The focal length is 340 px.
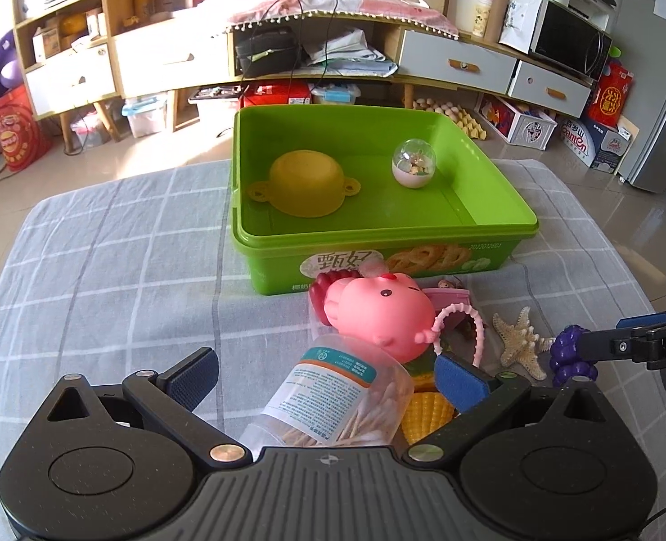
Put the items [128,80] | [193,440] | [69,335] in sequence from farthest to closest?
[128,80], [69,335], [193,440]

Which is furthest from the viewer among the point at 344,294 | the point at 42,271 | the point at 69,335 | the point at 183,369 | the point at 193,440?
the point at 42,271

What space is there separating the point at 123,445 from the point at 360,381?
4.50 inches

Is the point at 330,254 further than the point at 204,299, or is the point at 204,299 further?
the point at 204,299

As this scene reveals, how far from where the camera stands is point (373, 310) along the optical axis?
170 mm

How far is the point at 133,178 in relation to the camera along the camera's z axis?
1.115ft

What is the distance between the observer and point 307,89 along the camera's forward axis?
1029 millimetres

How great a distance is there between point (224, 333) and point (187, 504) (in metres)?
0.196

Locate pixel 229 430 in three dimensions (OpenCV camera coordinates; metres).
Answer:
(-0.066, 0.101, 0.189)

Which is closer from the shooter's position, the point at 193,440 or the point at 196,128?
the point at 193,440

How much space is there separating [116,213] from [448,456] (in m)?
0.366

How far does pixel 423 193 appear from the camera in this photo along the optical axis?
35.9 cm

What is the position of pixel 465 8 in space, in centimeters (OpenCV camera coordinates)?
(55.4, -109.2, 100.0)

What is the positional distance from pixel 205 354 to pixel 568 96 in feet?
5.385

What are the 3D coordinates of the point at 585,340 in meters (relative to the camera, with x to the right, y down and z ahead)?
(0.166, 0.045, 0.172)

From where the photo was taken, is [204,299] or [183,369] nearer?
[183,369]

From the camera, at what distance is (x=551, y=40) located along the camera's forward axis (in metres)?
0.840

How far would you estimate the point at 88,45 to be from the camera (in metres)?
0.668

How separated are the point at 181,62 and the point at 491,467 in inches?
45.54

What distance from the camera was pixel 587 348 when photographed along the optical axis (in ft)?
0.552

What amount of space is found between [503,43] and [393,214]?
1.305 meters

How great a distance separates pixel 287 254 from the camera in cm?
21.1

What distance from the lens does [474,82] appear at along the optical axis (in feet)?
3.374
